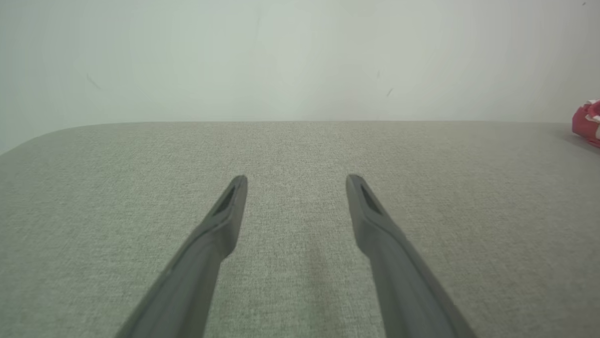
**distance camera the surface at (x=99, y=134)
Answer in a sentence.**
The distance between the lens and the surface at (x=99, y=134) is 307 millimetres.

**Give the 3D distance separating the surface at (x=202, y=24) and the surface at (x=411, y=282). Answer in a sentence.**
Measured point to point, the surface at (x=202, y=24) and the surface at (x=411, y=282) are 499 millimetres apart.

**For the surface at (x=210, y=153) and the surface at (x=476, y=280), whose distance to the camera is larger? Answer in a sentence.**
Of the surface at (x=210, y=153) and the surface at (x=476, y=280), the one sitting further away is the surface at (x=210, y=153).

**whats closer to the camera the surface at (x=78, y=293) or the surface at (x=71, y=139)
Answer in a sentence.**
Checking the surface at (x=78, y=293) against the surface at (x=71, y=139), the one with less depth is the surface at (x=78, y=293).

